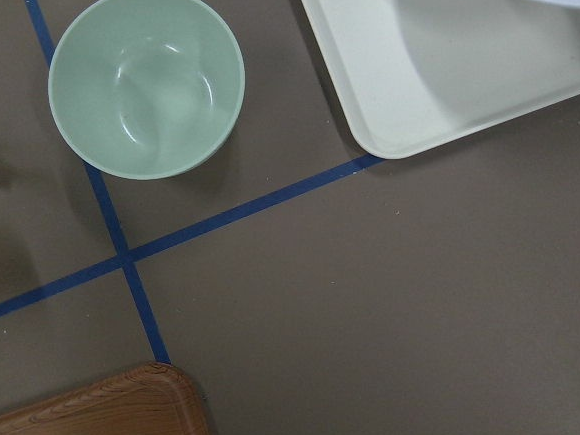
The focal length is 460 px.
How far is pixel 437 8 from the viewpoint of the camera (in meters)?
0.369

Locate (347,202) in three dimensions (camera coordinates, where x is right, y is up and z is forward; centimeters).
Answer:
(4.5, 1.2, 36.1)

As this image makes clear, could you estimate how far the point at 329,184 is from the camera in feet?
1.187

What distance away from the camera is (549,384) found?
349 mm

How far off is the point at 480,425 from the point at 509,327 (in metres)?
0.076

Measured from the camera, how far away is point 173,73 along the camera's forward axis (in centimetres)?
35.7

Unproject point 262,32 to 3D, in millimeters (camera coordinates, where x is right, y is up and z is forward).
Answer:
(-22, 148, 370)

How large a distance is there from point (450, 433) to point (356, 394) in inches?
2.94

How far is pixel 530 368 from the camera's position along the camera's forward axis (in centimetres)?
35.0

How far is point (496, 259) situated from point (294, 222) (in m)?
0.156

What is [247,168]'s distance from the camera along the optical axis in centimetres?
36.3

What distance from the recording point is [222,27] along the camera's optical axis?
1.023 ft

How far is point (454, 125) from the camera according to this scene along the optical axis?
36.1cm

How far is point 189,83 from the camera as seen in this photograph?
357mm

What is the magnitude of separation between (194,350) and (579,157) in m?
0.331

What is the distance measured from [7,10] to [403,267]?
38.2 cm

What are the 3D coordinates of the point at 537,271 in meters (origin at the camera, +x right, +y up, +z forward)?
(0.187, -0.041, 0.355)

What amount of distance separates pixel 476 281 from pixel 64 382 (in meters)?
0.324
